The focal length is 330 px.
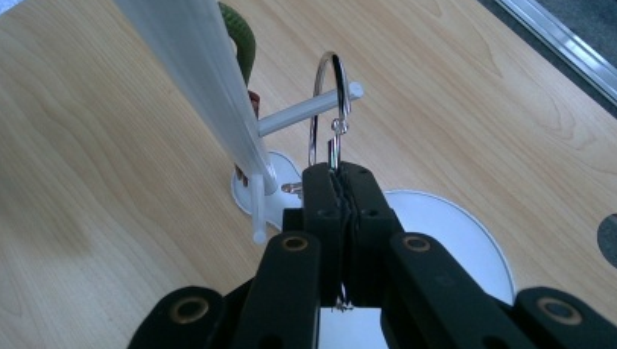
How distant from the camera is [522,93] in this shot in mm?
308

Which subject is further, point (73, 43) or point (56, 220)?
point (73, 43)

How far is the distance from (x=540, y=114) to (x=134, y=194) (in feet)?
1.225

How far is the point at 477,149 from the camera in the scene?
0.296m

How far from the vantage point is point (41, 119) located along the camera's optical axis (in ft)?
0.990

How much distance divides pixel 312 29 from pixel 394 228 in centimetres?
28.5

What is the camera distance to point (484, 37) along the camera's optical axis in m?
0.320

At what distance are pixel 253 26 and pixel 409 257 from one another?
0.310 m

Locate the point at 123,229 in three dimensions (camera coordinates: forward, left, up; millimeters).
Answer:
(280, 158, -47)

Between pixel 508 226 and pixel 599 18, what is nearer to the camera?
pixel 508 226

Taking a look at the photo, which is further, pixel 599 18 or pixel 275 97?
pixel 599 18

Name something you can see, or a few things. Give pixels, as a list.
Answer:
- metal ring (330, 103)

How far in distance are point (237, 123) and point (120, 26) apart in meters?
0.284

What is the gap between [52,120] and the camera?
30.1 centimetres

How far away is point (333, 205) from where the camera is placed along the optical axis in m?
0.088

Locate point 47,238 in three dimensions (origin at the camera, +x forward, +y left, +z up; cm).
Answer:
(27.9, 22.2, -5.5)

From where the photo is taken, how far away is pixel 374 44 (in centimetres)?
31.7

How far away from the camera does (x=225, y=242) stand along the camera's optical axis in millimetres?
278
